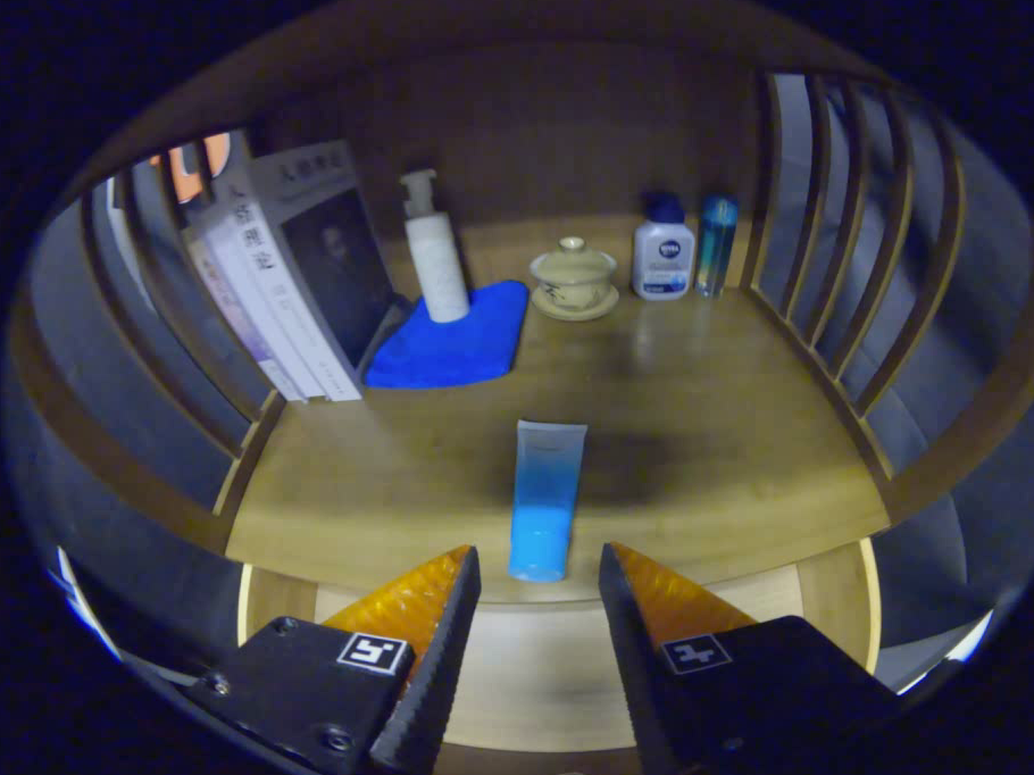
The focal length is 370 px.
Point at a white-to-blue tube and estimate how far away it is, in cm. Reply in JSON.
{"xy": [550, 442], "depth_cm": 24.2}
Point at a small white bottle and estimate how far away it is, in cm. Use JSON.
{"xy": [660, 238], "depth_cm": 30.4}
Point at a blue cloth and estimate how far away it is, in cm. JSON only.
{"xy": [453, 353], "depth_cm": 30.4}
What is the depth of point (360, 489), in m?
0.23
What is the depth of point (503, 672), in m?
0.22
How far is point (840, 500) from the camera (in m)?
0.19
